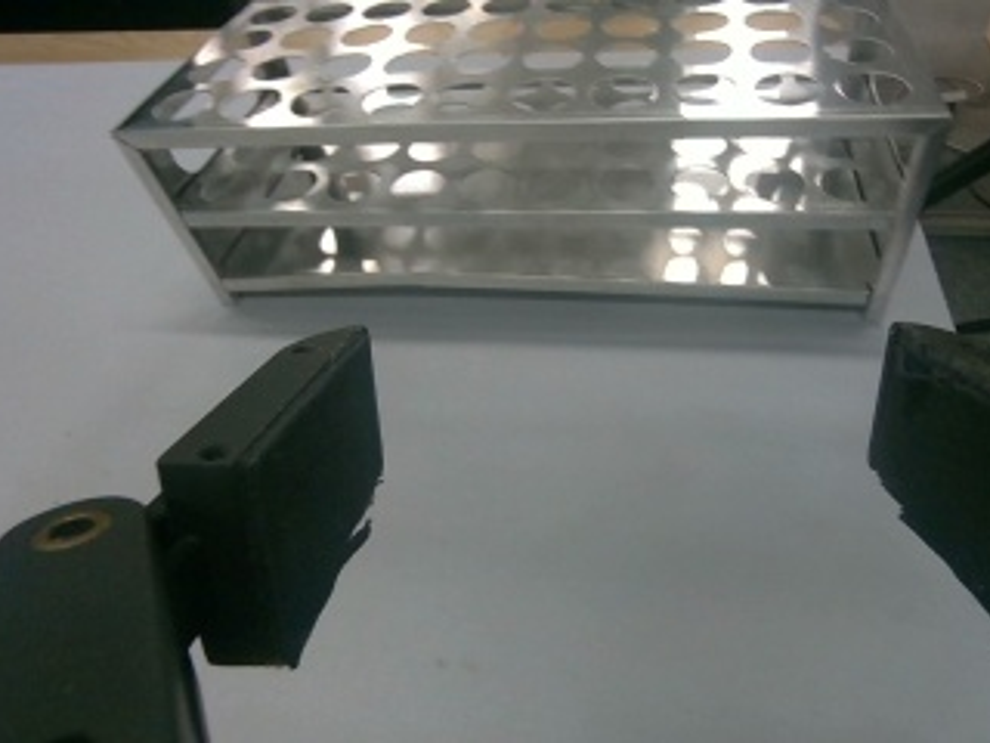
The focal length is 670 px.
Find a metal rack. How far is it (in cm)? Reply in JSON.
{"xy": [580, 100], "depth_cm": 19.4}
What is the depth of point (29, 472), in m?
0.212
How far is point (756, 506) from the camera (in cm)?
18.6
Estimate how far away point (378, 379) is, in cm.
22.9
